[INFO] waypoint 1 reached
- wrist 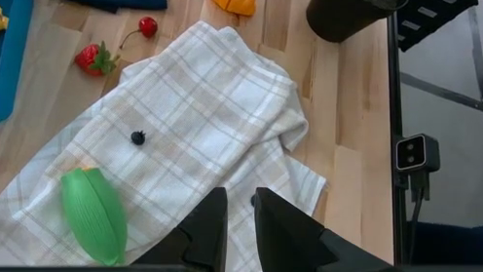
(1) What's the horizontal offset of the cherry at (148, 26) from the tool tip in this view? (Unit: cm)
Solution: 9.6 left
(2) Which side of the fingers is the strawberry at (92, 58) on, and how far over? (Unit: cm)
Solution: 14.8 left
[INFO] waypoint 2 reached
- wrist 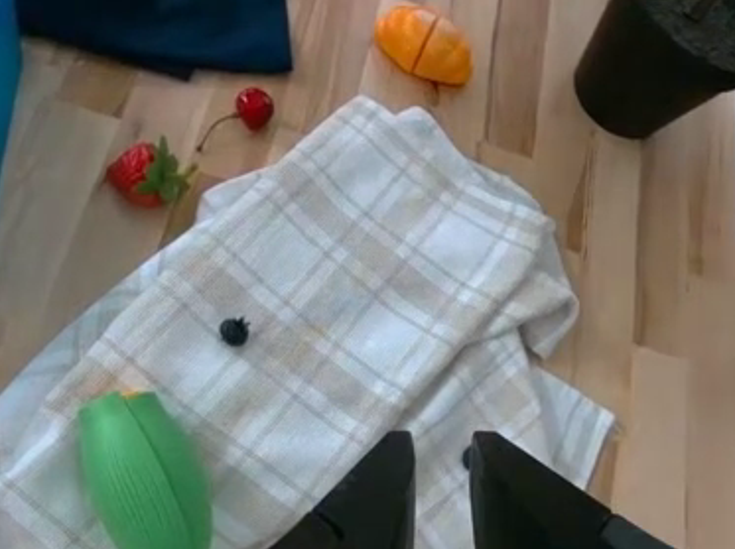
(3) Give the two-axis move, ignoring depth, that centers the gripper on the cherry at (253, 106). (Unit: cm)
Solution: 9.7 left and 6.5 up
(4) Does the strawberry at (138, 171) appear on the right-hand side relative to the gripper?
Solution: no
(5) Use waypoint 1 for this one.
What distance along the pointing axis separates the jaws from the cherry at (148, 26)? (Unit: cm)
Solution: 31.9
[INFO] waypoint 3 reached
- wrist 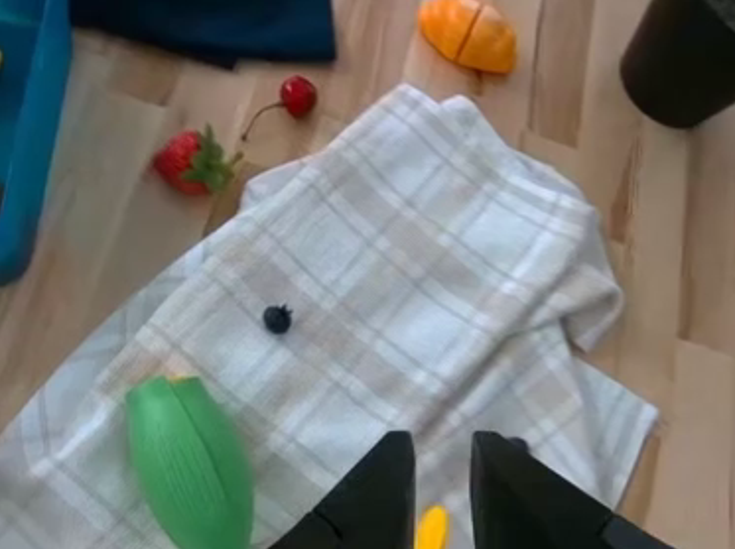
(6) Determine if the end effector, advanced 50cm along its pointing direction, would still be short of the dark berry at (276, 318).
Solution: no
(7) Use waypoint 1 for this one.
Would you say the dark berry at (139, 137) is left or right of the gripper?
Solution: left
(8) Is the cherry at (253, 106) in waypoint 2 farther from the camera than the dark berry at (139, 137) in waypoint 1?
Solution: yes
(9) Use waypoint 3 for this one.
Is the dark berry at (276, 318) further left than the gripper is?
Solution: yes
